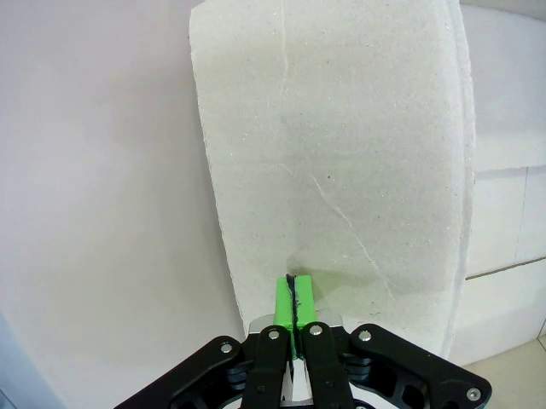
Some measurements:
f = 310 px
**Question:** Does the spot at [101, 356] appear closer to the camera than the spot at [56, 237] in this picture?
**Answer:** No

**Question:** Does the spot at [200, 162] appear closer to the camera than the spot at [27, 322] in this picture?
**Answer:** Yes

**Question:** Does the spot at [130, 152] appear closer to the camera than the spot at [180, 343] in this picture?
**Answer:** Yes

**Question:** Is the separation between the spot at [166, 218] and the camera under 40cm?
**Answer:** Yes

**Question:** Compute the norm of the vector from the spot at [130, 152] to the spot at [166, 218]. (in cm) Digits only.
**Answer:** 5.8

